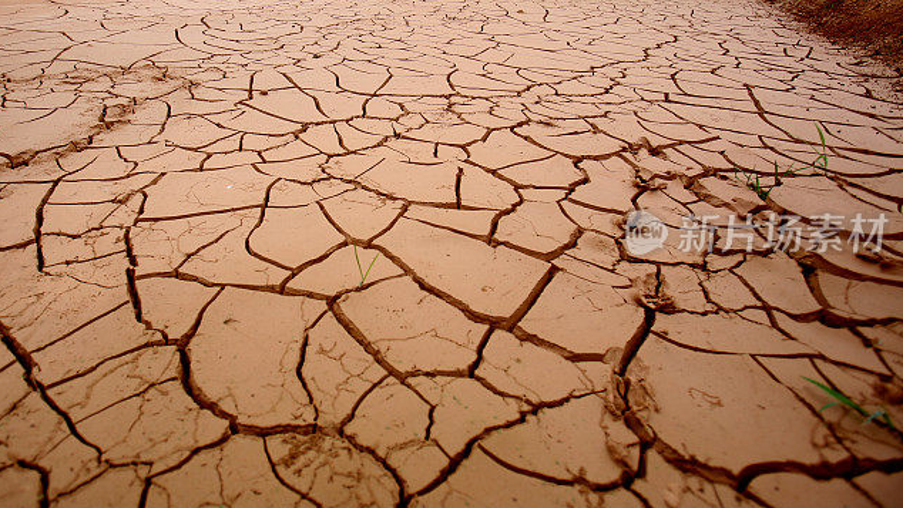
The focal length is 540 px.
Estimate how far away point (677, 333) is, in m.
0.617
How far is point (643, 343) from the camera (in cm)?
60.8
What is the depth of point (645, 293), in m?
0.667
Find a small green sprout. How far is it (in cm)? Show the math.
Pixel: (851, 404)
Edges: (804, 377), (893, 427)
Span in the image = √((893 − 804)² + (427 − 377)²) = 102 px
Real span ≈ 10.0 cm
Depth = focal length × real span / span in the image = 540 × 10.0 / 102 = 52.9 cm
